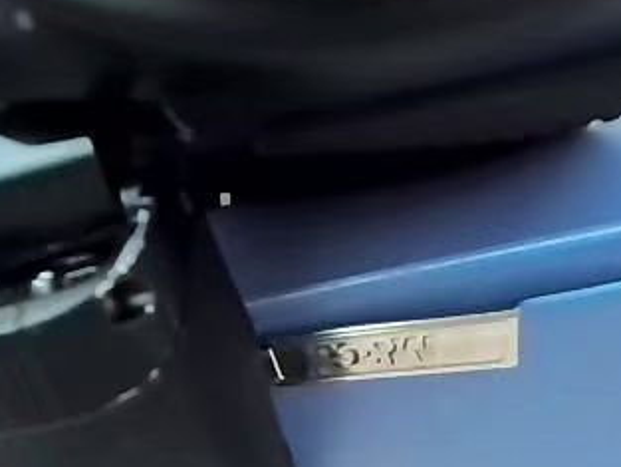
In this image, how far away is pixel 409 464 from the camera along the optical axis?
91 mm

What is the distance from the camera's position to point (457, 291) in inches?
3.02

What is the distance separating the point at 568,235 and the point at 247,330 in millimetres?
40

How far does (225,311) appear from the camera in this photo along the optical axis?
6.3 cm

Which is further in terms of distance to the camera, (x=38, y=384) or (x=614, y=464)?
(x=614, y=464)

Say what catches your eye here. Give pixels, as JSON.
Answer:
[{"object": "metal label holder", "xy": [399, 352]}]

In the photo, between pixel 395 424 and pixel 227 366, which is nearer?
pixel 227 366

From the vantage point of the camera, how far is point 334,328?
3.08 inches

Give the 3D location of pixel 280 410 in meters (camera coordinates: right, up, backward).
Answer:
(-0.004, -0.026, -0.085)

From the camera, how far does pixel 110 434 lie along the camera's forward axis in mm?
57

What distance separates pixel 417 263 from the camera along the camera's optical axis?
3.02 inches

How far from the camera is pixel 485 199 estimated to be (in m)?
0.085

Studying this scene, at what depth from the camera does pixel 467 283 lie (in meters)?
0.077

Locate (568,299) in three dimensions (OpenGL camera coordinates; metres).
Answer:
(0.032, -0.008, -0.077)

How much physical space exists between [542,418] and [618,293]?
0.022 metres

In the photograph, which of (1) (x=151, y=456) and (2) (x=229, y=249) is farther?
(2) (x=229, y=249)

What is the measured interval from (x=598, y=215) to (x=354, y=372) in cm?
3.5
